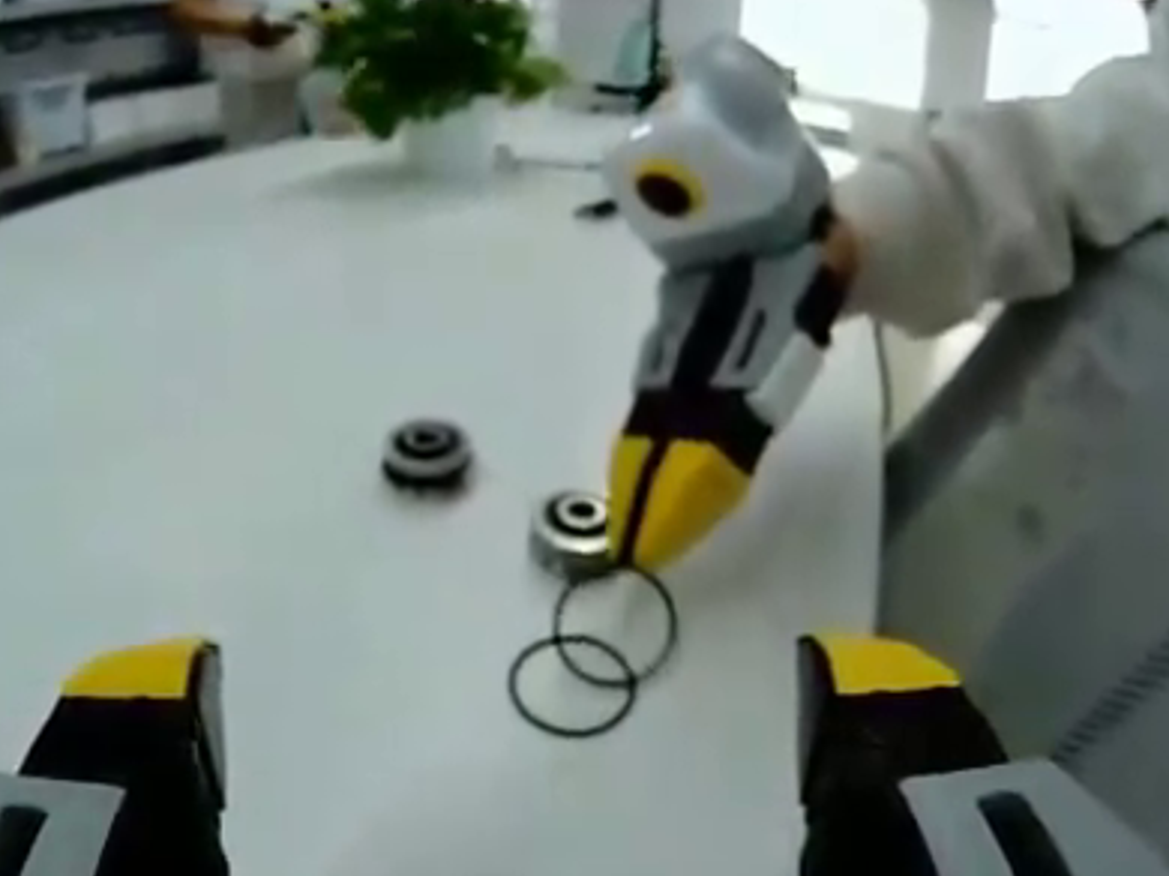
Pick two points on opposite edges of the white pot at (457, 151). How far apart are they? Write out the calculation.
Actual size ≈ 13.7 cm
Edge pixels: (403, 139), (496, 139)
Size in the image = 496 - 403 = 93 px
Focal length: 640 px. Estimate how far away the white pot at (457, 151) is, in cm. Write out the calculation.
Depth = focal length * actual size / size in the image = 640 * 13.7 / 93 = 94.3 cm
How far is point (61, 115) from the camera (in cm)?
176.9
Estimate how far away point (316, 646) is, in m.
0.208
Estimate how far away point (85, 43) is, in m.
2.007
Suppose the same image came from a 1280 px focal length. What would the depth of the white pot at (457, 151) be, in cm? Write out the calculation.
Depth = focal length * actual size / size in the image = 1280 * 13.7 / 93 = 188.6 cm
